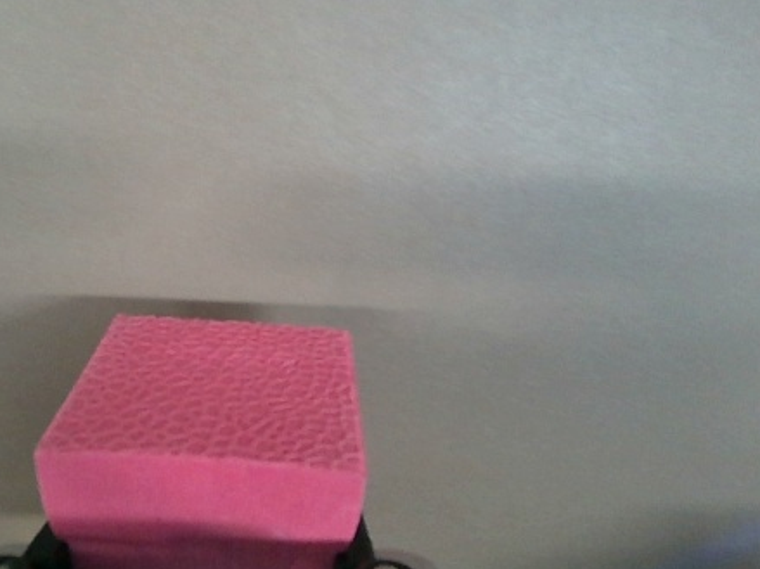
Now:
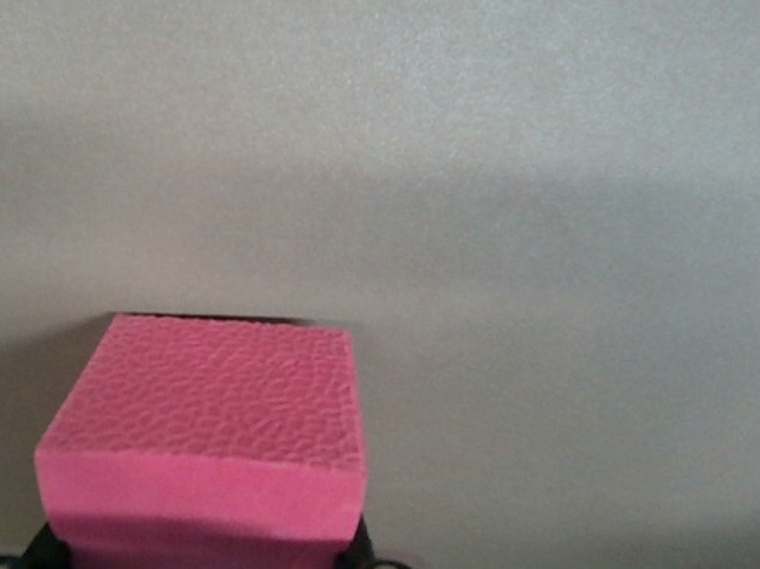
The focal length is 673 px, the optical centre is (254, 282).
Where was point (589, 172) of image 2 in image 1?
[642, 284]
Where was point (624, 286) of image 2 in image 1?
[673, 373]
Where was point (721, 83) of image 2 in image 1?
[751, 209]
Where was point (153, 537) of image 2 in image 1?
moved
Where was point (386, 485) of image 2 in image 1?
[478, 538]
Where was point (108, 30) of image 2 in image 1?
[264, 195]
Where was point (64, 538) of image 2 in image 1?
on the gripper
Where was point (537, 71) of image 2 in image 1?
[598, 208]
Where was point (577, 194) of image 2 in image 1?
[632, 302]
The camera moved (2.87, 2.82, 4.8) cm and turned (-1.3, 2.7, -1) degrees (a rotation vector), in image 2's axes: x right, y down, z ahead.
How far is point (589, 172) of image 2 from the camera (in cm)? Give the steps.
Match in image 1: (642, 284)
Lens distortion: small
Without the rotation = (642, 284) rotated by (1.3, -2.7, 1) degrees = (601, 275)
Parallax in y = 275 - 172 = 103 px
Pixels from centre = 275 - 282 = -7 px
Depth = (focal length * move down - pixels from centre * move ahead) / parallax = (673 * 2.82 - (-7) * 4.8) / 103 = (1897.86 - (-33.6)) / 103 = 1931.46 / 103 = 18.8 cm
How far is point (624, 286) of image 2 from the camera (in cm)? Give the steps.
Match in image 1: (673, 373)
Lens distortion: small
Without the rotation = (673, 373) rotated by (1.3, -2.7, 1) degrees = (628, 362)
Parallax in y = 362 - 286 = 76 px
Pixels from centre = 362 - 282 = 80 px
Depth = (focal length * move down - pixels from centre * move ahead) / parallax = (673 * 2.82 - 80 * 4.8) / 76 = (1897.86 - 384) / 76 = 1513.86 / 76 = 19.9 cm
